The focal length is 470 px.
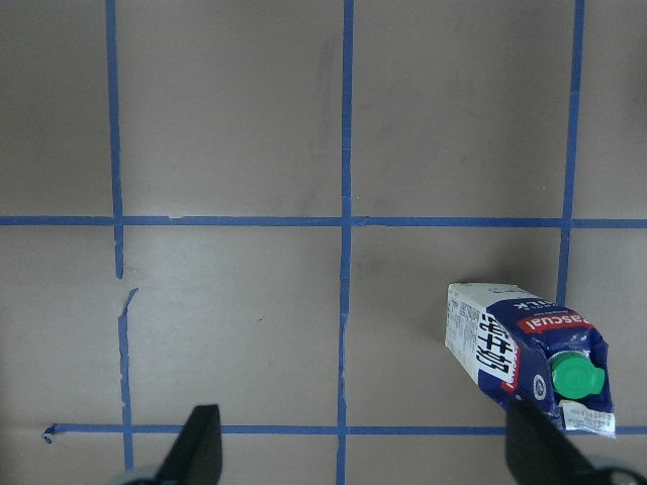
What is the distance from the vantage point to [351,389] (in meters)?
0.53

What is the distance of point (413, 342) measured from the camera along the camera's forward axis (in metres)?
0.52

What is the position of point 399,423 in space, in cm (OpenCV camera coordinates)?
(8.4, 20.5, 53.2)

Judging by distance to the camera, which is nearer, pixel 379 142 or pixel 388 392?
pixel 379 142

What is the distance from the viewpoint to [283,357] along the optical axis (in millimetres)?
521

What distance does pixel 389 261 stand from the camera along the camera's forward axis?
19.98 inches

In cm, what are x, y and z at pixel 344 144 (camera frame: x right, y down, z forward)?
(1.9, -10.2, 49.1)

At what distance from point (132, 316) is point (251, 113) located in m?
0.26

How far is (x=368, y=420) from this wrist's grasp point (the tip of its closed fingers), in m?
0.40

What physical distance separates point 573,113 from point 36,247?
0.58m

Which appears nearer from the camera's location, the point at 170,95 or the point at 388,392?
the point at 170,95

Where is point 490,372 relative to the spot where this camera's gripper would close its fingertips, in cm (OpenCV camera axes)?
(12.7, 5.2, 23.6)

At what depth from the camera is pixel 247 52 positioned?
18.83 inches

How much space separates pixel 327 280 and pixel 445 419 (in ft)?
0.69

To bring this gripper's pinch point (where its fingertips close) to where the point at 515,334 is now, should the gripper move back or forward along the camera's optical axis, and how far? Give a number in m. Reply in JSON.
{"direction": "forward", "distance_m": 0.194}

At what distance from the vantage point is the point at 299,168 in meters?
0.49

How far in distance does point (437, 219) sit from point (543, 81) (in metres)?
0.18

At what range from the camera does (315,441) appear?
0.53 meters

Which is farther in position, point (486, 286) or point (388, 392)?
point (388, 392)

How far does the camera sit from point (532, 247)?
506 mm

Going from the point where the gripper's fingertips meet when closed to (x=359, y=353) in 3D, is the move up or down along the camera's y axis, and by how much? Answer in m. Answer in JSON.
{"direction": "down", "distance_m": 0.065}

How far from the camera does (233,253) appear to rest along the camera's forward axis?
0.51 m

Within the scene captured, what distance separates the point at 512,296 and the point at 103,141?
43.1 cm

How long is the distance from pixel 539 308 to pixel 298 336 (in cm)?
25.2

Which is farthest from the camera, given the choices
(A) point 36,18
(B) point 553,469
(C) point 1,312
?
(C) point 1,312

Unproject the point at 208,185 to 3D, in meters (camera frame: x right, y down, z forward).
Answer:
(-0.123, -0.060, 0.496)

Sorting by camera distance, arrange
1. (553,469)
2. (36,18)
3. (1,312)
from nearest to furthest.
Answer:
(553,469) → (36,18) → (1,312)
